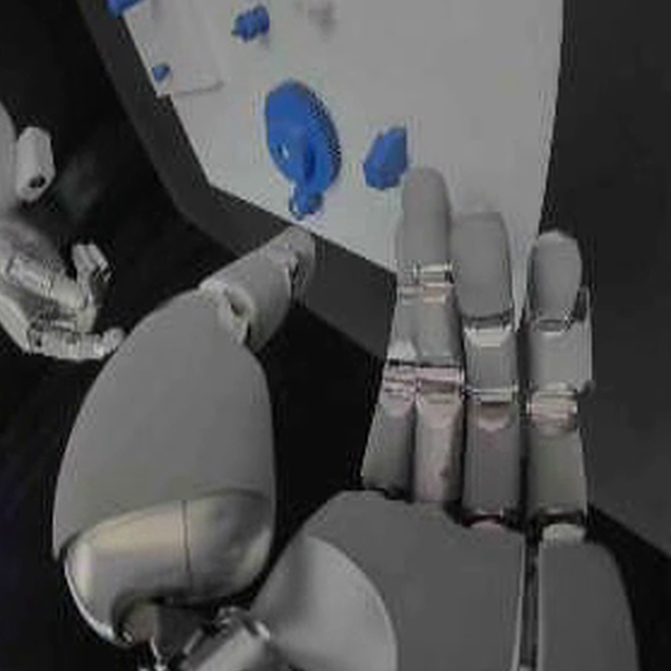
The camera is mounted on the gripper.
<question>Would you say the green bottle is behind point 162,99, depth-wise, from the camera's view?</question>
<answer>Not visible.</answer>
